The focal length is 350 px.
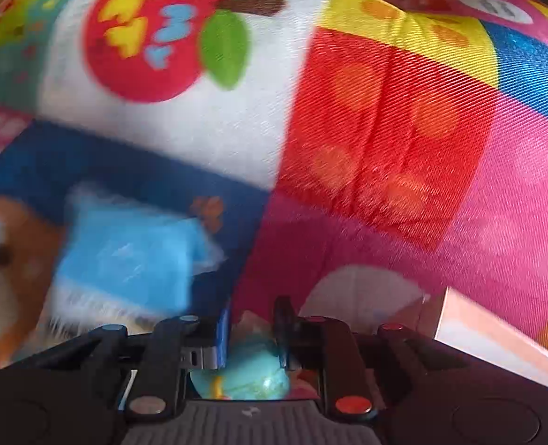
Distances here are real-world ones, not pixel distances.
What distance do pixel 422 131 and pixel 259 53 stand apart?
92mm

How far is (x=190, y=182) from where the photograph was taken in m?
0.206

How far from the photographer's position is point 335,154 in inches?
6.93

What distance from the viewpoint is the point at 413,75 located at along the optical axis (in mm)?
151

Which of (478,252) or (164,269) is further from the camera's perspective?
(478,252)

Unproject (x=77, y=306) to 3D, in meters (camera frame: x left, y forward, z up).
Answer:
(0.077, 0.119, -0.033)

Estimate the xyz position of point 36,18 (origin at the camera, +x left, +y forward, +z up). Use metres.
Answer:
(0.198, 0.208, 0.175)

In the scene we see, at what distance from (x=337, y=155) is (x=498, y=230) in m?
0.097

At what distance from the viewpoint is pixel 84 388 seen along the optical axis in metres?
0.053

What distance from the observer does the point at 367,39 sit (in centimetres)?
15.5

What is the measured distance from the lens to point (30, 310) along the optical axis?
151mm

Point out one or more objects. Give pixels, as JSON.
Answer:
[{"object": "small teal toy", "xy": [246, 377]}]

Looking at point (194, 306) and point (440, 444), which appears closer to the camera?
point (440, 444)

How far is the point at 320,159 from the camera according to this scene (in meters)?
0.179

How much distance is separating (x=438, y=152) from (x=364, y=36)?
0.069 m

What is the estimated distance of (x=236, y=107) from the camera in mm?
183

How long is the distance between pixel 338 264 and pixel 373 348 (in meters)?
0.111

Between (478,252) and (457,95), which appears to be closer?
(457,95)
